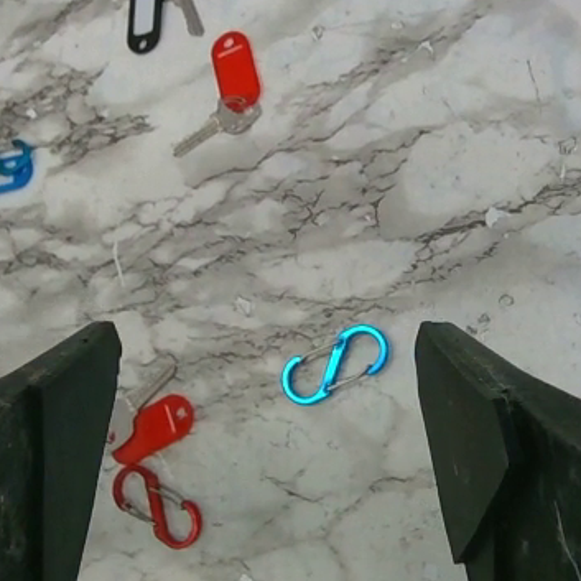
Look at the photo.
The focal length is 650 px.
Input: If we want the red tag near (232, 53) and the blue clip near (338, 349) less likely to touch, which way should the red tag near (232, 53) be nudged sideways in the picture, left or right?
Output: Left.
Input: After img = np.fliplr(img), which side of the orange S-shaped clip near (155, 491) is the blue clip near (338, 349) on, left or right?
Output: Left.
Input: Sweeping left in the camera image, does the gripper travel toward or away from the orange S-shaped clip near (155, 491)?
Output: Toward.
